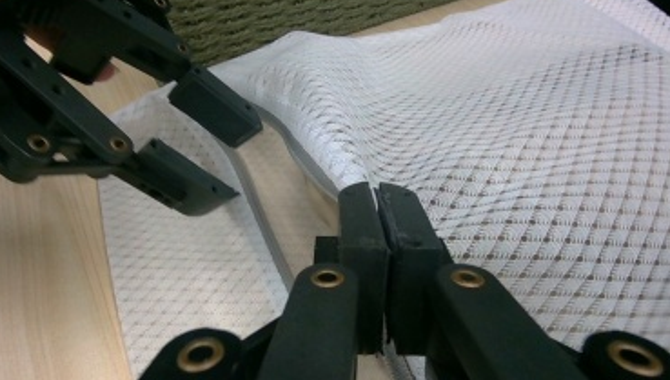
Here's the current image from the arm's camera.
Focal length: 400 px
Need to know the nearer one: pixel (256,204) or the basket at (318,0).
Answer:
Pixel (256,204)
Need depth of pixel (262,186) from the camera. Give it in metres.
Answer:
Approximately 0.243 metres
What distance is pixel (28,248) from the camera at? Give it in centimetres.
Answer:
Approximately 21.3 centimetres
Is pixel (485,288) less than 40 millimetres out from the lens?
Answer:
No
